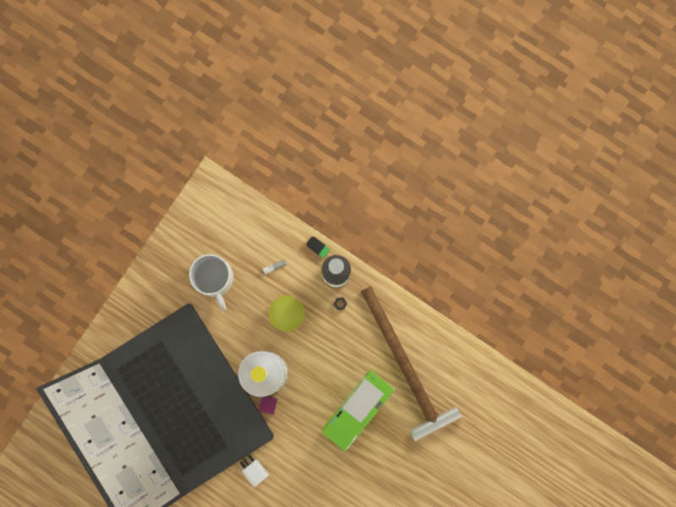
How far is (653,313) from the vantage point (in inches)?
136.81

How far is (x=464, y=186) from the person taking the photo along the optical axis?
137.93 inches

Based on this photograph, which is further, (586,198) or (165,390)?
(586,198)

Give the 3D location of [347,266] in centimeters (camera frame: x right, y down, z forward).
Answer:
(2.0, 2.6, 261.5)

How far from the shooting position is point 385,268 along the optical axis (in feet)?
11.433

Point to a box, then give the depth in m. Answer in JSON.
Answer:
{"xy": [357, 410], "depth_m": 2.538}

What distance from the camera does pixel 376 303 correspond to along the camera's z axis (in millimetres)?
2740

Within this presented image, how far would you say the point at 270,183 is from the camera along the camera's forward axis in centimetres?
350.4

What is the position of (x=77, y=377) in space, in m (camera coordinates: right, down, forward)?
(-0.533, 0.253, 2.659)

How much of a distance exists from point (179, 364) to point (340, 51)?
3.826 feet

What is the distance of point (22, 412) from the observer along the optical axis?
135.91 inches

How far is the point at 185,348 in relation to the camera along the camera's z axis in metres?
2.745

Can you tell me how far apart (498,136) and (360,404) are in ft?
3.991

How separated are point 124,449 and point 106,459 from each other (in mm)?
62

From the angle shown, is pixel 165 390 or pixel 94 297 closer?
pixel 165 390

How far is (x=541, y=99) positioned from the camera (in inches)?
138.72

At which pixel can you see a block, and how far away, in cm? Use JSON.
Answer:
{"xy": [268, 405], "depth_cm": 271.4}

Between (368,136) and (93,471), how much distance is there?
4.398ft
